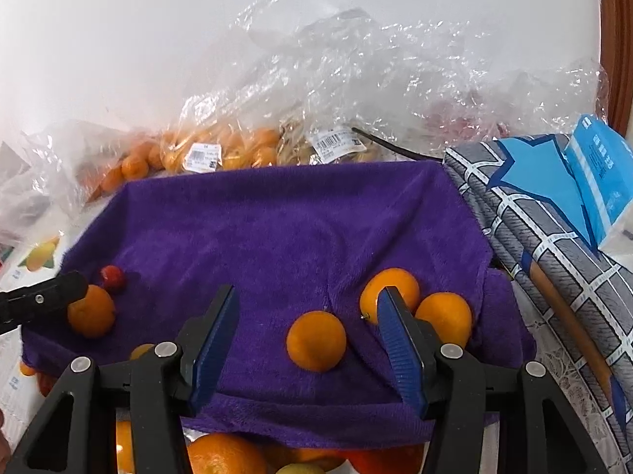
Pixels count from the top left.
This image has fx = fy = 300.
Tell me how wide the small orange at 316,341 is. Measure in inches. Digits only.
1.2
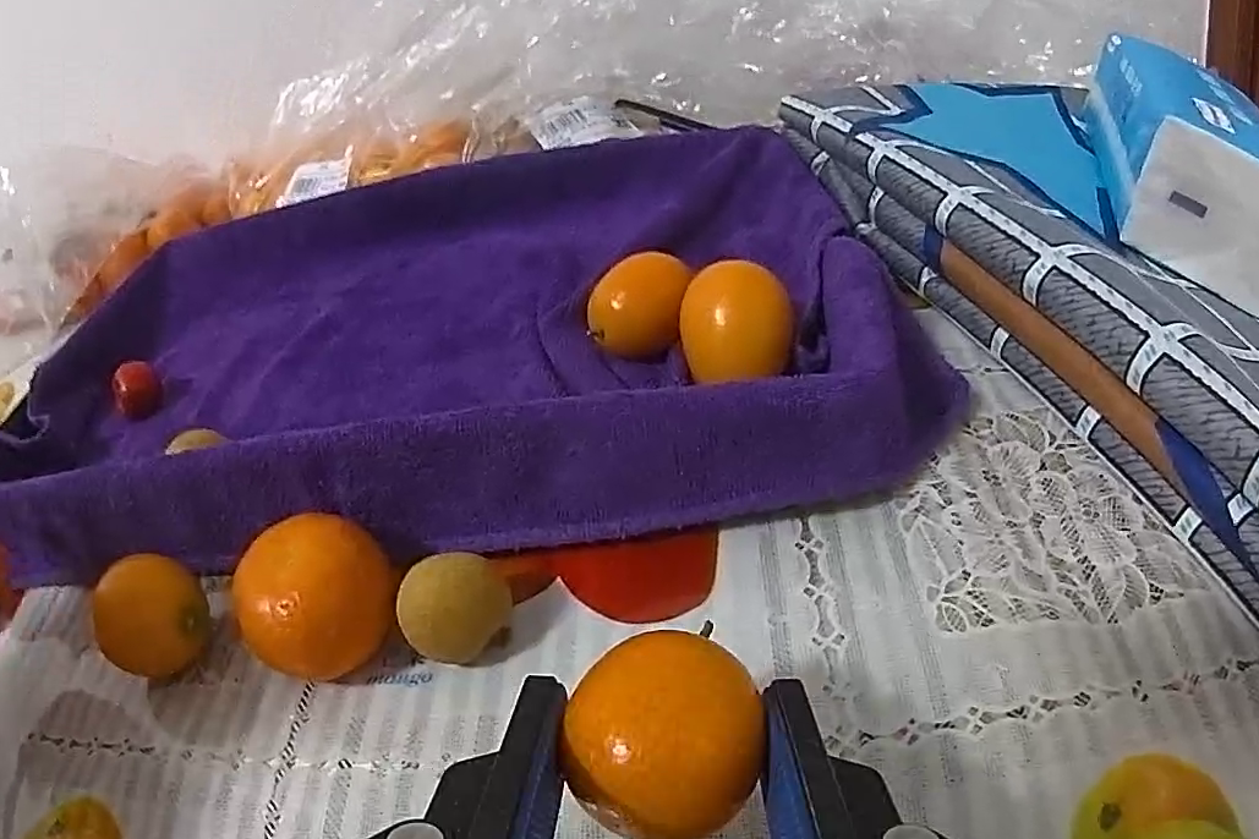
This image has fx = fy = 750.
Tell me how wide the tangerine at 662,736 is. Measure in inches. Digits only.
1.2
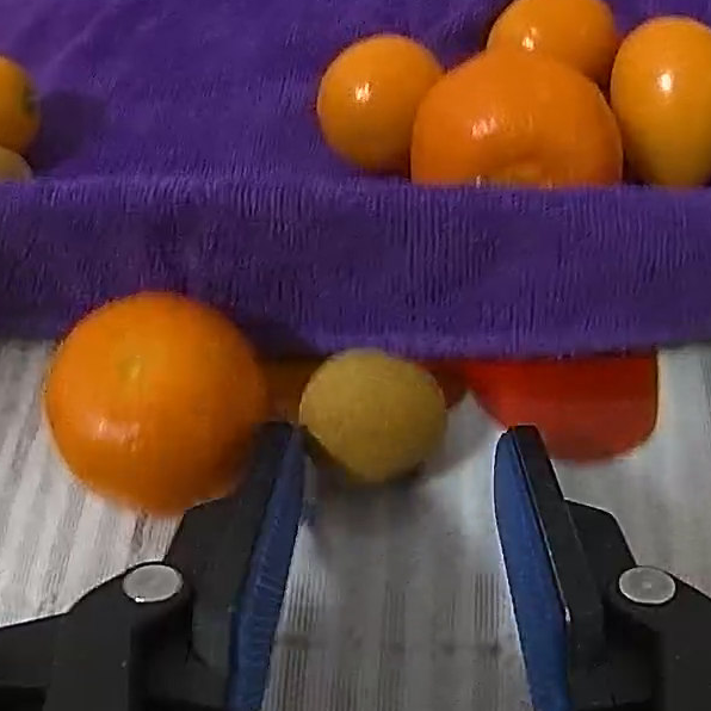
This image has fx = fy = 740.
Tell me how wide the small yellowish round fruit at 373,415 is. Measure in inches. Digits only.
1.0
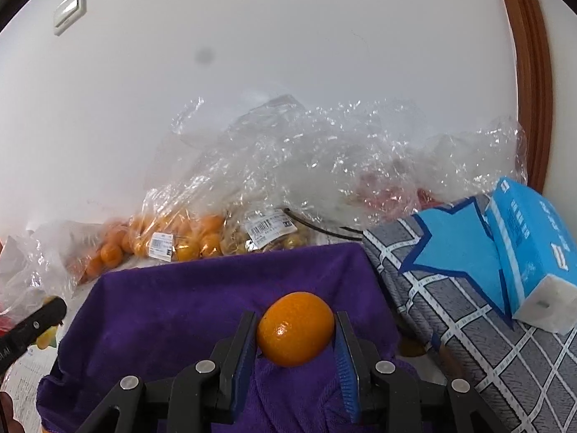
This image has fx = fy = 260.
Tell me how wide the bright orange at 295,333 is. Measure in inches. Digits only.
1.4
